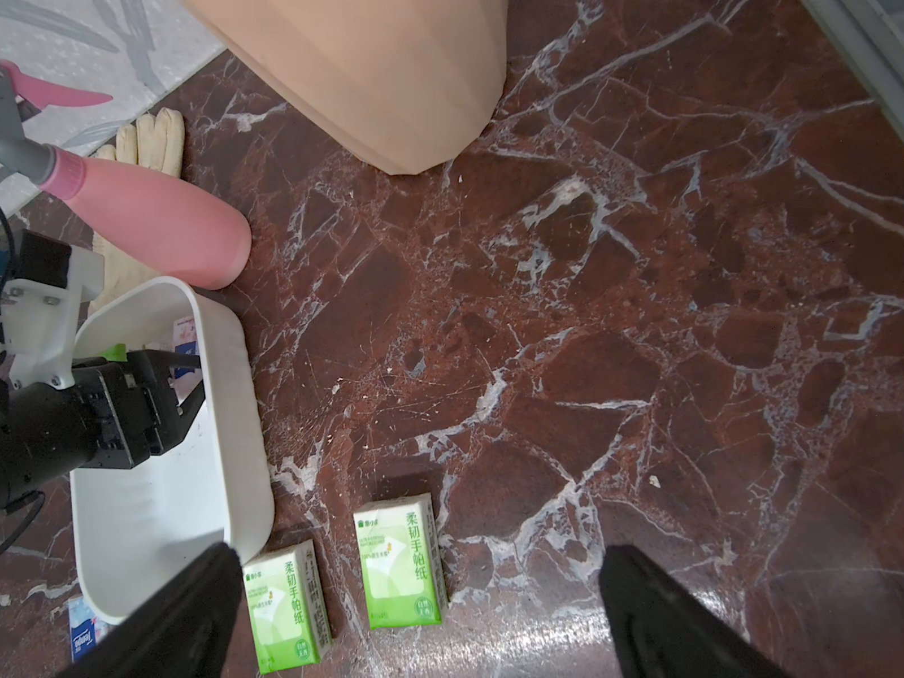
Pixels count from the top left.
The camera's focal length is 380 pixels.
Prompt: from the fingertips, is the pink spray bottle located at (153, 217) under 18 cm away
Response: nope

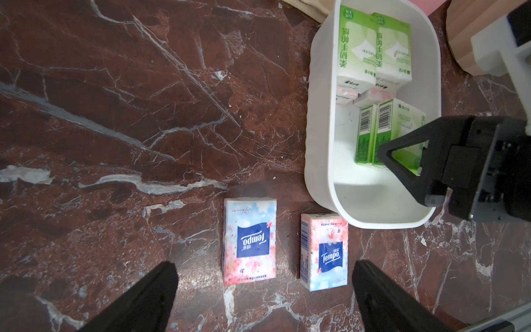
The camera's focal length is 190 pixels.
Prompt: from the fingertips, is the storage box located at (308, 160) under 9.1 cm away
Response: nope

